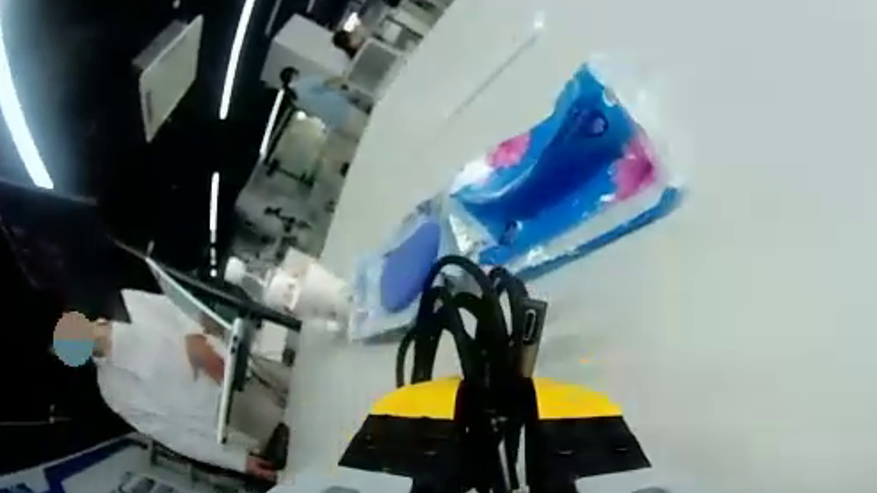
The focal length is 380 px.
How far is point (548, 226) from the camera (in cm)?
21.1
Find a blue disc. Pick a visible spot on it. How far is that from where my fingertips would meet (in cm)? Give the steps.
Where the fingertips would meet: pixel (520, 362), depth ≈ 12.8 cm
Blue disc: pixel (408, 264), depth ≈ 33.9 cm
Forward = object depth - fingertip depth = 33.9 - 12.8 = 21.1 cm
Right of the fingertips ≈ -8.5 cm
Down from the fingertips ≈ -0.4 cm
Total distance = sqrt(forward^2 + right^2 + down^2) = sqrt(21.1^2 + (-8.5)^2 + (-0.4)^2) = 22.8 cm
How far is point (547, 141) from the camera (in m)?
0.195
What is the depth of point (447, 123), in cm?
45.3
